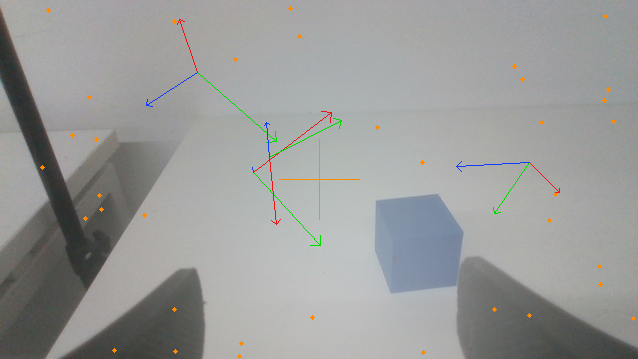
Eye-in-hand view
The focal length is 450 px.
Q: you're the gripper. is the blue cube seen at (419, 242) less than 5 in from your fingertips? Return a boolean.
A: false
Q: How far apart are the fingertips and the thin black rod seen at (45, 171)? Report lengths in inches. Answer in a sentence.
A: Right now, the thin black rod seen at (45, 171) is 16.6 in from the gripper tips.
